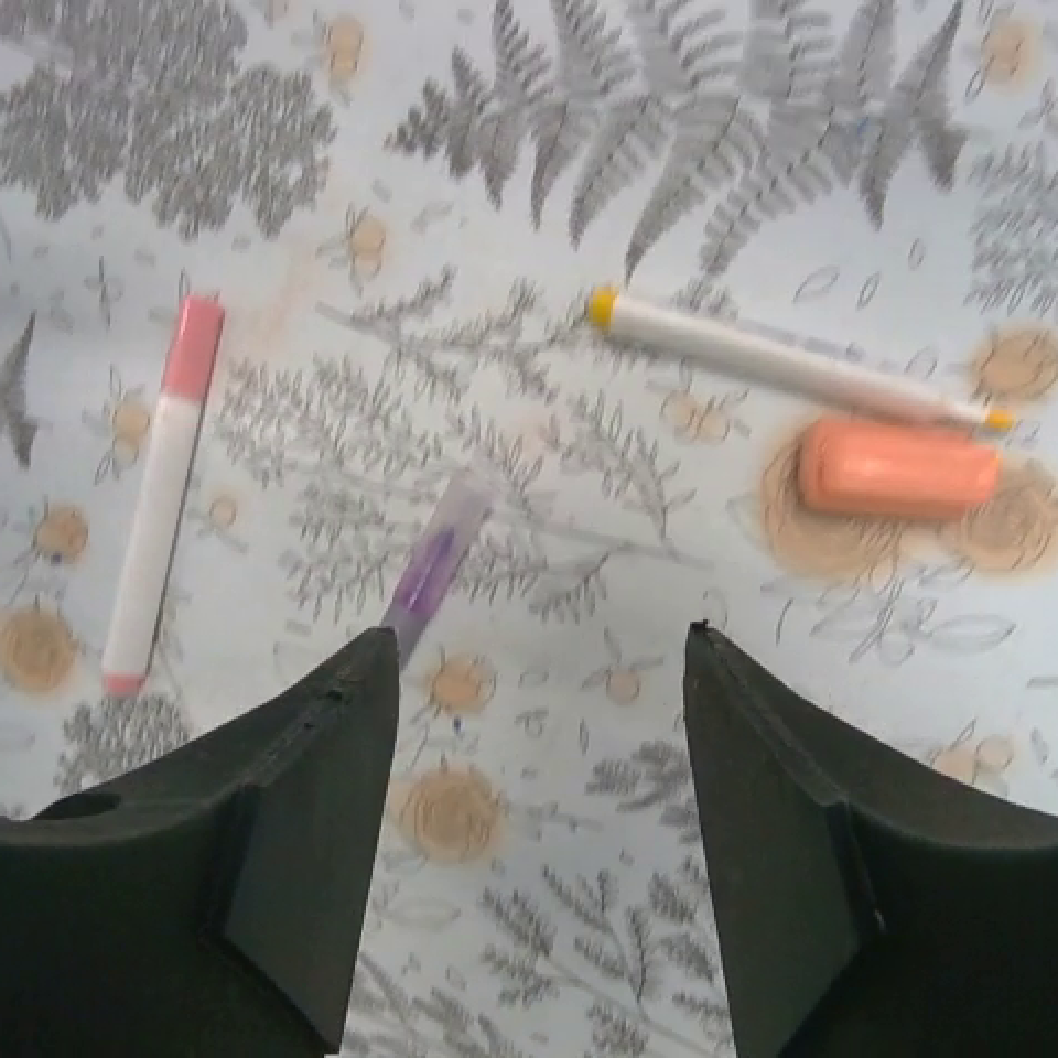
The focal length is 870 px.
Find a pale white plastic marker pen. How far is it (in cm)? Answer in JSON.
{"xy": [199, 325], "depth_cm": 25.9}
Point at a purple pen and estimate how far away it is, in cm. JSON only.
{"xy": [457, 519], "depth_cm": 25.1}
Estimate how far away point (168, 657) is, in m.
0.27
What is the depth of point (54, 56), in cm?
27.3
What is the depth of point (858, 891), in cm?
6.6
